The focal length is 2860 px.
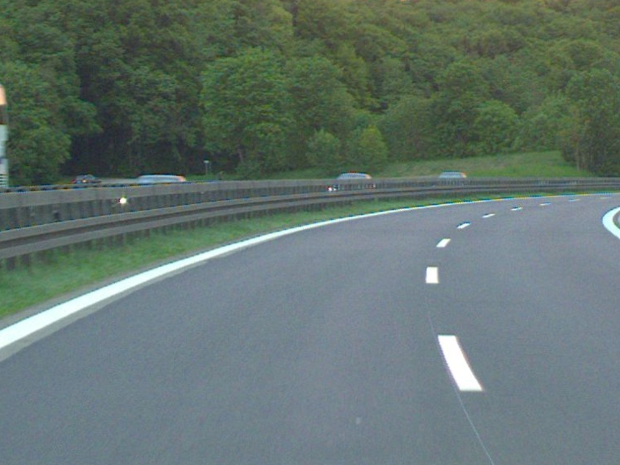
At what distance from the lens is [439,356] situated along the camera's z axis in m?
22.3

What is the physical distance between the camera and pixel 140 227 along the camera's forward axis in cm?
4271

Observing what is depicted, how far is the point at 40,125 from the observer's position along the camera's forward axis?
7727 centimetres

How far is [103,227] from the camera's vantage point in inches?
1526

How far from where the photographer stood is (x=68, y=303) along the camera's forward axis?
96.7 ft

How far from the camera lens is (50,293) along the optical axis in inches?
1190
